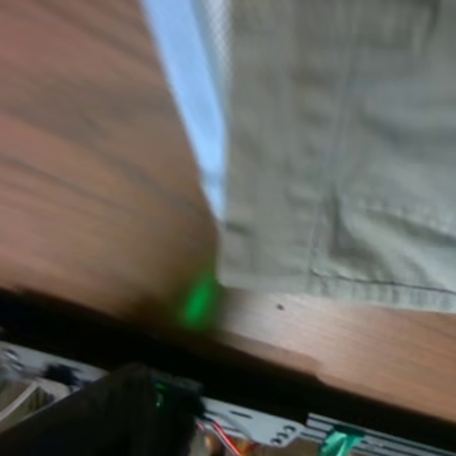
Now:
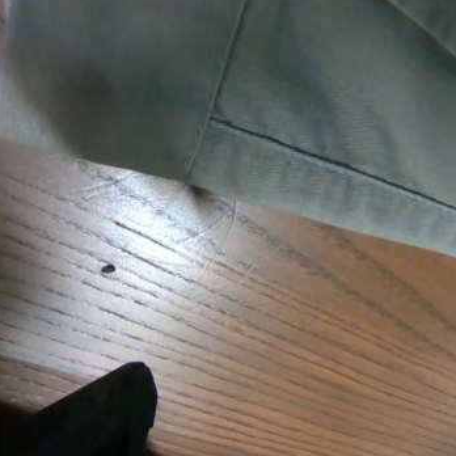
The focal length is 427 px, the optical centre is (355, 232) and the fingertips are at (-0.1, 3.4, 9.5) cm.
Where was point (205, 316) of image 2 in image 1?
[334, 328]
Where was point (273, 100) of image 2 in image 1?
[339, 264]
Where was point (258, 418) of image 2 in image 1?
[376, 375]
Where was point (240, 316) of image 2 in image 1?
[355, 330]
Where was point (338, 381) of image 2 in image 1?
[424, 365]
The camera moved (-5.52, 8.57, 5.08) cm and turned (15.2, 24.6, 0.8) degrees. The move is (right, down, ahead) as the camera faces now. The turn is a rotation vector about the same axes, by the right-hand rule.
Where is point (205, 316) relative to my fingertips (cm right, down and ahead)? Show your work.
In image 1: (334, 328)
Lens distortion: small
With the camera's turn undone = (334, 328) rotated by (-15.2, -24.6, -0.8) degrees = (120, 484)
Shift in y = 484 − 316 = 168 px
Pixels from centre = 484 − 232 = 252 px
Depth = (focal length × move down − pixels from centre × move ahead) / shift = (427 × 8.57 − 252 × 5.08) / 168 = (3659.39 − 1280.16) / 168 = 2379.23 / 168 = 14.2 cm
Right of the camera = (x − centre x) × depth / focal length = (205 − 355) × 14.2 / 427 = -5.0 cm
Down from the camera = (y − centre y) × depth / focal length = (316 − 232) × 14.2 / 427 = 2.8 cm
Offset = (right, down, depth) − fingertips = (-5.0, 2.8, 14.2) − (-0.1, 3.4, 9.5) = (-4.9, -0.6, 4.7) cm
Between the fingers? no
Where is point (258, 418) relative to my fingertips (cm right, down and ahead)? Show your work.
In image 1: (376, 375)
Lens distortion: small
With the camera's turn undone = (376, 375) rotated by (-15.2, -24.6, -0.8) degrees = (175, 539)
Shift in y = 539 − 418 = 121 px
Pixels from centre = 539 − 232 = 307 px
Depth = (focal length × move down − pixels from centre × move ahead) / shift = (427 × 8.57 − 307 × 5.08) / 121 = (3659.39 − 1559.56) / 121 = 2099.83 / 121 = 17.4 cm
Right of the camera = (x − centre x) × depth / focal length = (258 − 355) × 17.4 / 427 = -4.0 cm
Down from the camera = (y − centre y) × depth / focal length = (418 − 232) × 17.4 / 427 = 7.6 cm
Offset = (right, down, depth) − fingertips = (-4.0, 7.6, 17.4) − (-0.1, 3.4, 9.5) = (-3.9, 4.2, 7.9) cm
Between the fingers? no
